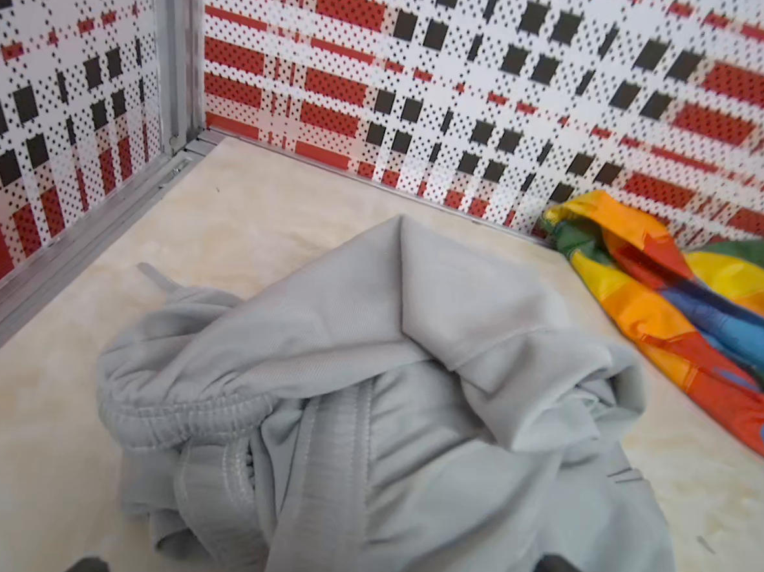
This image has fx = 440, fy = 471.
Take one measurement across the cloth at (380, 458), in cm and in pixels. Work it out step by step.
Real size ≈ 24.3 cm
Edges: (150, 526), (642, 382)
Size in pixels = √((642 − 150)² + (526 − 382)²) = 513 px
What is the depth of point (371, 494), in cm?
17.6
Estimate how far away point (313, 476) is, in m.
0.184
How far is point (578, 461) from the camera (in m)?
0.218
